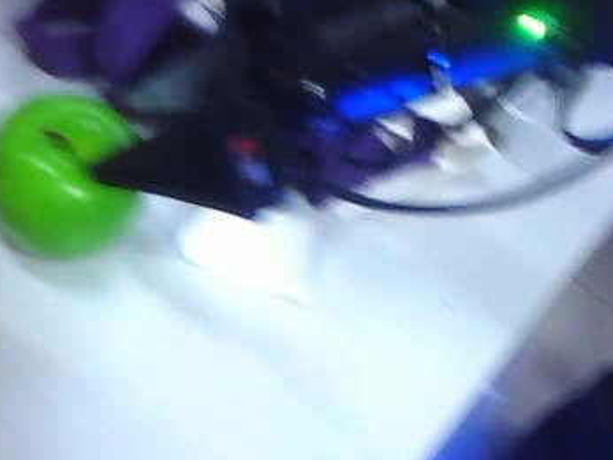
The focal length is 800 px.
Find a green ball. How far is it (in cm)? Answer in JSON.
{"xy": [55, 210], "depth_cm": 37.6}
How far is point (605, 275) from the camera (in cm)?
170.2
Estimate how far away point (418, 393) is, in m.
0.43
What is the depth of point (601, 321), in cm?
162.5
